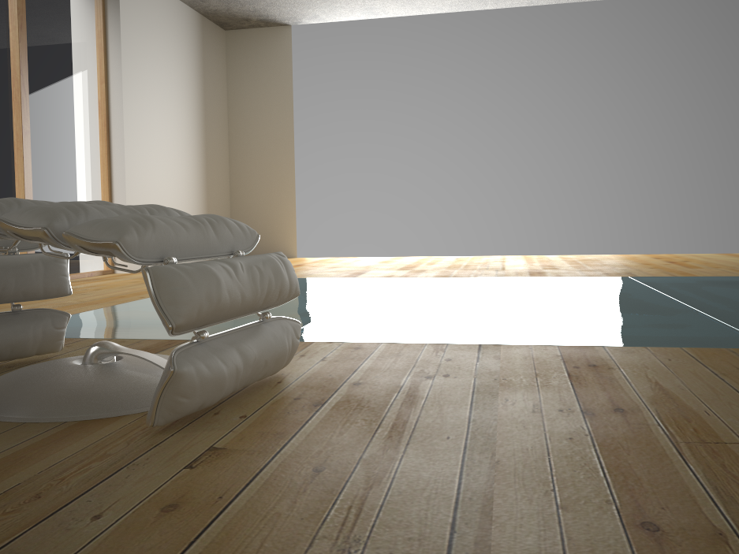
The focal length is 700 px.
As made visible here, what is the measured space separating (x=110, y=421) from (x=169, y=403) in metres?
0.18

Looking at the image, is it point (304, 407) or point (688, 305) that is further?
point (688, 305)

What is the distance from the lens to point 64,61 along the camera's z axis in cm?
491

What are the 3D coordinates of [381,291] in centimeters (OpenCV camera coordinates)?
(6, 7, 371)

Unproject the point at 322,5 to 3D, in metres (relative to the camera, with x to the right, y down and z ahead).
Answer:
(-0.45, -2.60, 6.57)

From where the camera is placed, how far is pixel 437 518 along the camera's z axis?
887 millimetres

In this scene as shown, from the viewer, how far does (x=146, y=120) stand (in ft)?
18.9

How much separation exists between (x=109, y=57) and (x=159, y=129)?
30.3 inches

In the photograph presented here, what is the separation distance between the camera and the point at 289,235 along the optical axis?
7.42 meters

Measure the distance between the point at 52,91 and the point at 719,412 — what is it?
187 inches

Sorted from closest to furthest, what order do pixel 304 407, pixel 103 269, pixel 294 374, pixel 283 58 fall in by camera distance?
pixel 304 407 → pixel 294 374 → pixel 103 269 → pixel 283 58

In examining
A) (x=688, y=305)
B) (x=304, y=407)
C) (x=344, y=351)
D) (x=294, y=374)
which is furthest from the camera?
(x=688, y=305)

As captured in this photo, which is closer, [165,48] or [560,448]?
[560,448]

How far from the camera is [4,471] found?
1.08 meters

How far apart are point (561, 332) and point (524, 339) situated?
188 mm

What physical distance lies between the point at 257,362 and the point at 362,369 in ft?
1.17

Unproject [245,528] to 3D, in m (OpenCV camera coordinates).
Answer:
(-0.15, 0.31, 0.87)

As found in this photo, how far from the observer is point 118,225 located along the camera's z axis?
4.19ft

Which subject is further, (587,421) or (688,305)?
(688,305)

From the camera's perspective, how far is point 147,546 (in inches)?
32.4

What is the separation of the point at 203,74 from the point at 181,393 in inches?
243

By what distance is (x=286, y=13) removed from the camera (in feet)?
22.3

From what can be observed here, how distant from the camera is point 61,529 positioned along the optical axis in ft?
2.86
